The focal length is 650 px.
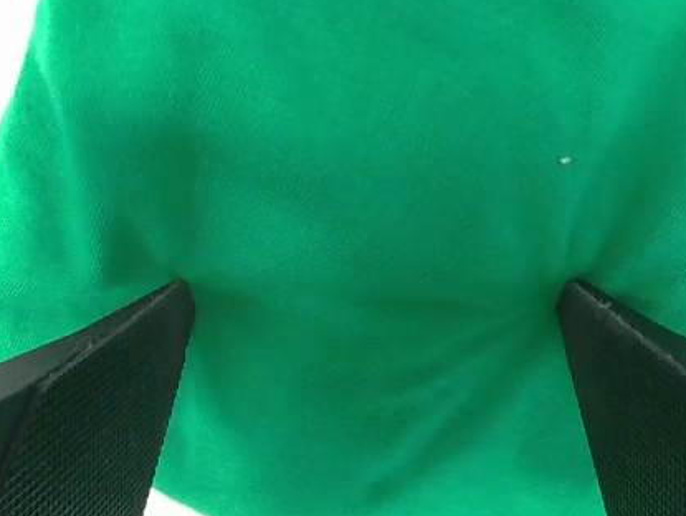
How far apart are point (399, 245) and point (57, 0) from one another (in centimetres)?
8.4

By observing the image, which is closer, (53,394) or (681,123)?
(53,394)

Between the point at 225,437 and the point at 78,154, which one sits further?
the point at 225,437

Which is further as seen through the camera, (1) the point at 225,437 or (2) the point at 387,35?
(1) the point at 225,437

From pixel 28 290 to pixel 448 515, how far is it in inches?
4.54

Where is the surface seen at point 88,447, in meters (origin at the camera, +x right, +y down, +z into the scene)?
(-0.038, 0.028, 0.101)

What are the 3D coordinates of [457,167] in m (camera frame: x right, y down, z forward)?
(0.024, -0.019, 0.132)

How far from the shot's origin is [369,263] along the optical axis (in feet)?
0.463

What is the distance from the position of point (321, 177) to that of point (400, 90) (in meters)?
0.024

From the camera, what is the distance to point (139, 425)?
122 mm

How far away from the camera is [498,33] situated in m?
0.122

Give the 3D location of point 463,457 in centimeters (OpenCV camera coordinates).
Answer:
(3.0, 4.9, 16.3)

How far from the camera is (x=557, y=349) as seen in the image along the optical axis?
0.490ft

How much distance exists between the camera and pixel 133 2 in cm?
12.6

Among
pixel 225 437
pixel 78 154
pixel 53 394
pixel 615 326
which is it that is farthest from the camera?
pixel 225 437

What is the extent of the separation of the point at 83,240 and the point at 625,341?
0.368ft

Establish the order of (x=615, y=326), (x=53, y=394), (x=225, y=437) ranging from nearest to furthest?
(x=53, y=394)
(x=615, y=326)
(x=225, y=437)

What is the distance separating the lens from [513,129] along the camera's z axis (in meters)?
0.128

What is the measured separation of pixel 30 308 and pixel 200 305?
38mm

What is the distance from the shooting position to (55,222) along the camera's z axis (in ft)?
0.477

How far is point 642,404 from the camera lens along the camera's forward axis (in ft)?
0.335

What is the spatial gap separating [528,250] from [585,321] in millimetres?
19

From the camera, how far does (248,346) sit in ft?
0.512
